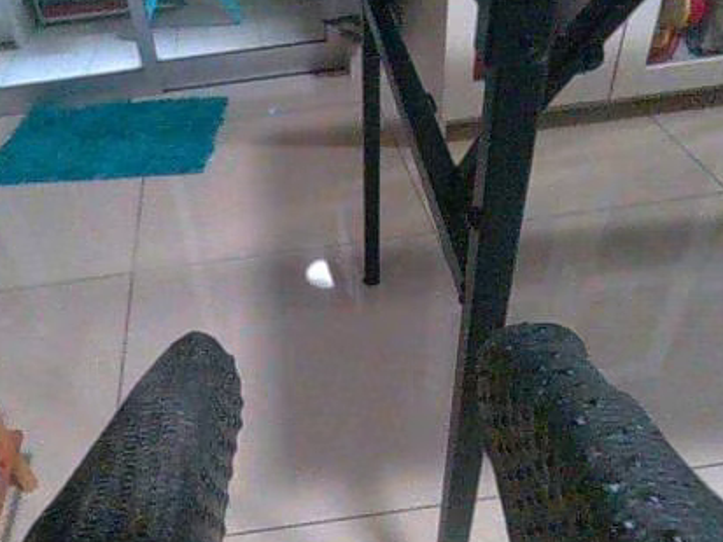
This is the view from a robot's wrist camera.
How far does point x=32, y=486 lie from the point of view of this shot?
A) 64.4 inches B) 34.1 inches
B
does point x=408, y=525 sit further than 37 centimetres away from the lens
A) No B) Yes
B
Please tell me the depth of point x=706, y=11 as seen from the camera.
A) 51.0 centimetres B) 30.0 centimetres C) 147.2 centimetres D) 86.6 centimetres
C
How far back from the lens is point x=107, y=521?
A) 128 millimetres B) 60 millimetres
B
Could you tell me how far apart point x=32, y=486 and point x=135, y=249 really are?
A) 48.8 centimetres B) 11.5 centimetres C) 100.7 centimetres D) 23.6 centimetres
A
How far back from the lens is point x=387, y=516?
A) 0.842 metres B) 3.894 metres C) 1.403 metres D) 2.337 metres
A
